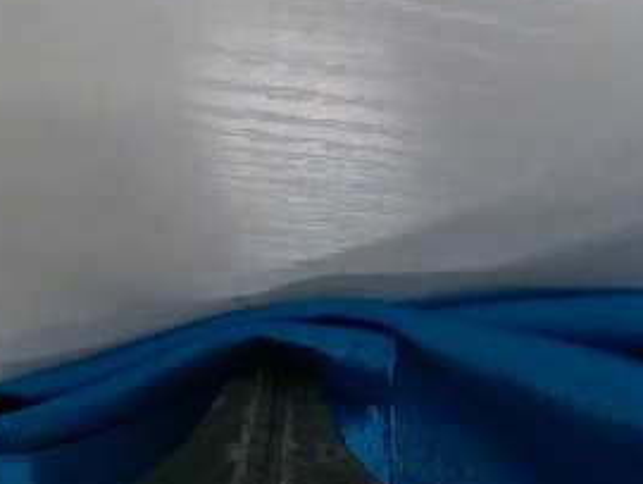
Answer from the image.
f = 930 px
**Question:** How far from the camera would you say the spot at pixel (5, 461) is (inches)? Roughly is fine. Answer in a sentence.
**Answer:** The range from the camera to the spot at pixel (5, 461) is 5 inches.

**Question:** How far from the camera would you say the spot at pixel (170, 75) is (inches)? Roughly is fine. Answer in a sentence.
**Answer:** The range from the camera to the spot at pixel (170, 75) is 5 inches.

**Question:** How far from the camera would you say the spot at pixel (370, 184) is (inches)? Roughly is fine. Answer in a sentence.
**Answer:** The range from the camera to the spot at pixel (370, 184) is 6 inches.

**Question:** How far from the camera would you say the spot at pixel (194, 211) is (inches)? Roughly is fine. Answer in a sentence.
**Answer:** The range from the camera to the spot at pixel (194, 211) is 5 inches.

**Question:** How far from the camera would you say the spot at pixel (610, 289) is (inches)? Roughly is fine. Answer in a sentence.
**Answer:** The range from the camera to the spot at pixel (610, 289) is 6 inches.

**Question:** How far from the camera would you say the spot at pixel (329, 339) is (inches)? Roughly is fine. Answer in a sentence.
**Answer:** The range from the camera to the spot at pixel (329, 339) is 6 inches.

